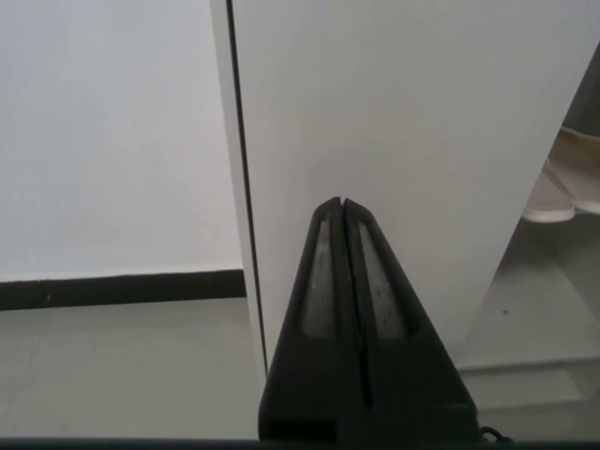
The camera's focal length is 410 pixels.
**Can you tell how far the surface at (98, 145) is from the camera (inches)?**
about 25.1 inches

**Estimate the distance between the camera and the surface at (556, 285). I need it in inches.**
about 27.7 inches

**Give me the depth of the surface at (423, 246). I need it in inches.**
about 16.0 inches

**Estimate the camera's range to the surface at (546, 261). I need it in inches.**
about 29.3 inches

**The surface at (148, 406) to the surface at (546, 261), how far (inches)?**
about 29.7 inches

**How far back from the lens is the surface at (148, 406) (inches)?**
about 27.5 inches

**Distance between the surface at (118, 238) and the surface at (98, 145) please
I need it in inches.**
about 7.3 inches

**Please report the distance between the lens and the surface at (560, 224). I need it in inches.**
about 28.8 inches

